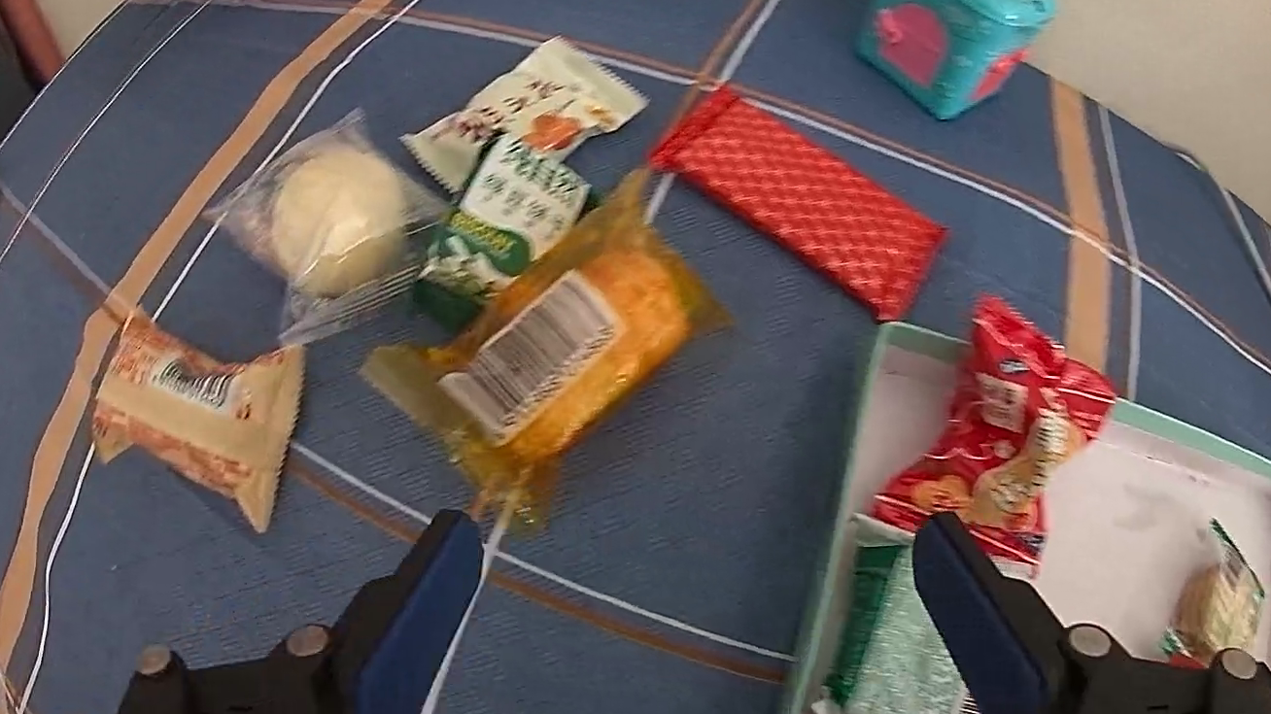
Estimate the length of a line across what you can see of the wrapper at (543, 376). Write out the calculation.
Physical size: about 9.3 cm
Opposite edges: (443, 446), (693, 274)
Size in the image = sqrt((693 - 443)^2 + (446 - 274)^2) = 303 px
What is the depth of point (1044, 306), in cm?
23.7
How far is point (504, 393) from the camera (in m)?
0.151
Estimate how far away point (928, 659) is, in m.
0.149
